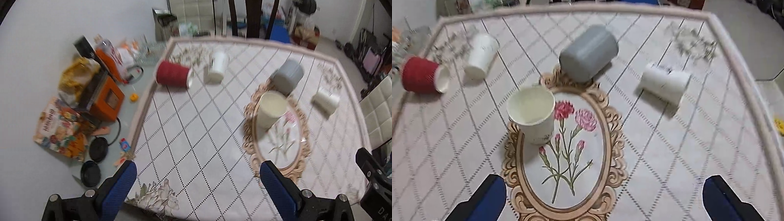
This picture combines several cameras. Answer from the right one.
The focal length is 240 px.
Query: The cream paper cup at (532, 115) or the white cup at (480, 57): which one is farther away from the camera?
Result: The white cup
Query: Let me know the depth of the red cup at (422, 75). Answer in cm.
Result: 40.4 centimetres
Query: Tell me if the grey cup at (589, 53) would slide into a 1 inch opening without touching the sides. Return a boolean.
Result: False
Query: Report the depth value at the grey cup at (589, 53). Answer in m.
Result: 0.443 metres
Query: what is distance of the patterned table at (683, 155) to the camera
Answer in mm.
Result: 411 millimetres
